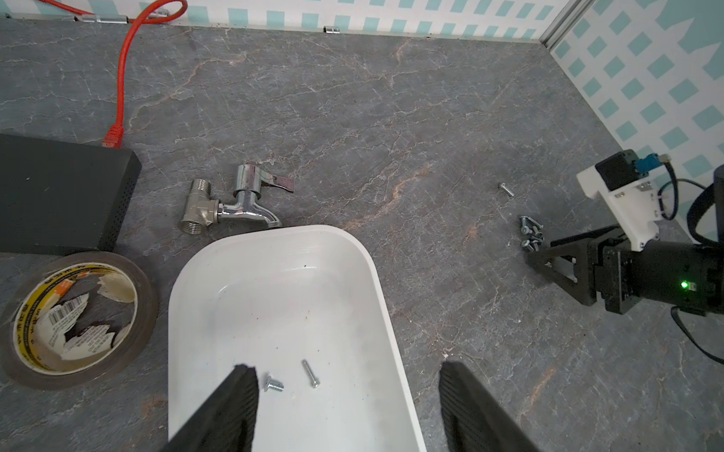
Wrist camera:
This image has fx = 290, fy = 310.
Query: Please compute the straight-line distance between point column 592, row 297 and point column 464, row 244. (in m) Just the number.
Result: 0.142
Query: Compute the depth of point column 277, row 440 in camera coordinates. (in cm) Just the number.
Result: 24.0
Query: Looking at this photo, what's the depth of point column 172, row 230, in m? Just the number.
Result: 0.284
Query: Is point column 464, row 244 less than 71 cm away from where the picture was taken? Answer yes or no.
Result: Yes.
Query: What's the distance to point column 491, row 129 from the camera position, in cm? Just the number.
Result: 50.2
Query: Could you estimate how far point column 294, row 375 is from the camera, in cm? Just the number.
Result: 26.3
